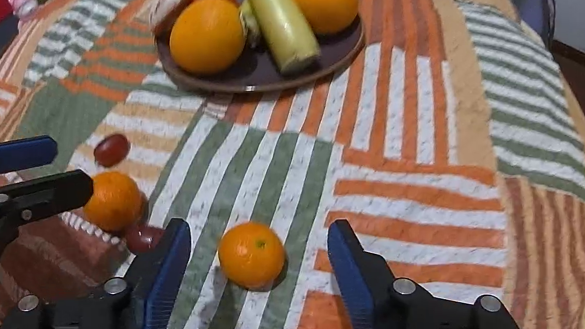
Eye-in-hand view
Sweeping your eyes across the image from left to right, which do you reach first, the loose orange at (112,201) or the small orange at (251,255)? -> The loose orange.
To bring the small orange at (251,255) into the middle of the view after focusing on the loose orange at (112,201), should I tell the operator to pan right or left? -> Right.
